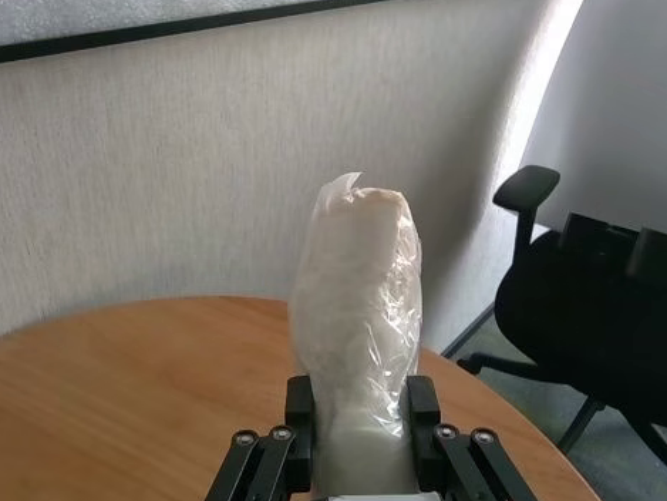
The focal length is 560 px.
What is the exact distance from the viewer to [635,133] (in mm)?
1148

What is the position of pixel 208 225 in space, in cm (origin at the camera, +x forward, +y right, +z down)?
(64.3, -14.5, -2.9)

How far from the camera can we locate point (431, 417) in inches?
6.01

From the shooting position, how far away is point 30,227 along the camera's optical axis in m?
0.474

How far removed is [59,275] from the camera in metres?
0.515

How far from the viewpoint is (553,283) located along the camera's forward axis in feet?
3.616

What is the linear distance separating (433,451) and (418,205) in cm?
94.2

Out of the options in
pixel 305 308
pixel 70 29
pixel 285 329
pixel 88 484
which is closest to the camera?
pixel 305 308

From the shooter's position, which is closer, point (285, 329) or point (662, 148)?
point (285, 329)

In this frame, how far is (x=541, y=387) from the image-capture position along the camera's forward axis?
1.536 meters

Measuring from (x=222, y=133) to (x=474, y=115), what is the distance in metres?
0.655

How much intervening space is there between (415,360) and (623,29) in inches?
46.70

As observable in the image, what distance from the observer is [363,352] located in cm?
16.0

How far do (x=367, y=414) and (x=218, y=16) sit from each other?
0.450 metres

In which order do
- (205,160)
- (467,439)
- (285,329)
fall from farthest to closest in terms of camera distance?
(205,160), (285,329), (467,439)

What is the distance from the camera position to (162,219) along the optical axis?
1.921 feet

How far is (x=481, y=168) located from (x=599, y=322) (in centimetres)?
41.7

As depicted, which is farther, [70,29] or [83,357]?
[83,357]

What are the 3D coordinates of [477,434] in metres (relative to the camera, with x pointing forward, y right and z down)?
(0.143, 0.036, 0.047)

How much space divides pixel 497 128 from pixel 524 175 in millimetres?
119

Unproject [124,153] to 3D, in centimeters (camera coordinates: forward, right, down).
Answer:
(51.6, -19.6, -9.1)

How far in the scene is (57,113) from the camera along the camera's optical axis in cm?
45.1

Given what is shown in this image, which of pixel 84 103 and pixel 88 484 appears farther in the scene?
pixel 84 103
